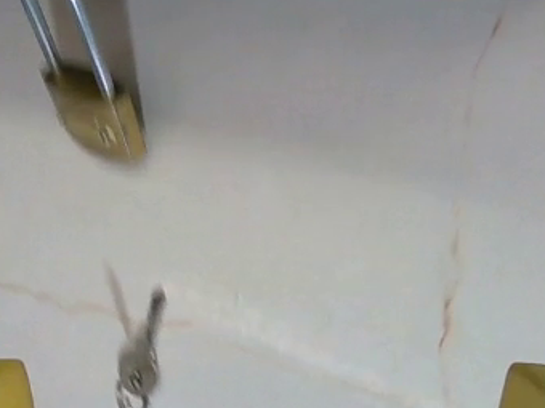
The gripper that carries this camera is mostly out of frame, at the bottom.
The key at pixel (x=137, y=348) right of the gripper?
no

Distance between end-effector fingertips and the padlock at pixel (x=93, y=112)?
4.4 in

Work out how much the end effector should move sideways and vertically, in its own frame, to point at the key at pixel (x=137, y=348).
left: 1.6 in, then down: 2.8 in

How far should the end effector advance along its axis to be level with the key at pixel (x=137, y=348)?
3.4 in

